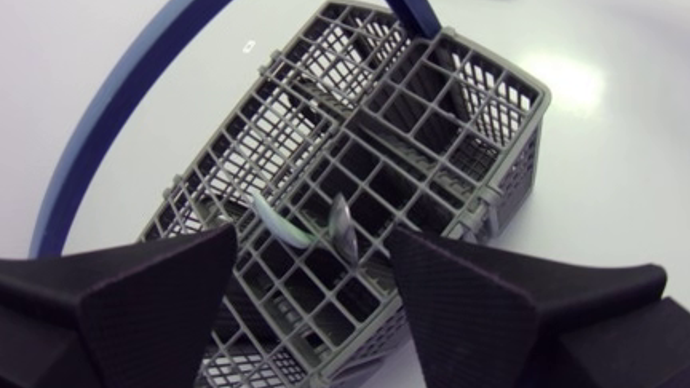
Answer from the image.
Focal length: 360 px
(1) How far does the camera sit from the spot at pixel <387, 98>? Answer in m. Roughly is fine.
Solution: 0.16 m
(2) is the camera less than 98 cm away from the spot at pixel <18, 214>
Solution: yep
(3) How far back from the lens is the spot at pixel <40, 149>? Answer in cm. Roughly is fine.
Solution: 47 cm
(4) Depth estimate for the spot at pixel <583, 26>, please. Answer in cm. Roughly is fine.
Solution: 23 cm
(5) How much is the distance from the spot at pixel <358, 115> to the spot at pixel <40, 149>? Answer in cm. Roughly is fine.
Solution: 62 cm
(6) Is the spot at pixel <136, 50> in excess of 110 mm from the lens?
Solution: nope
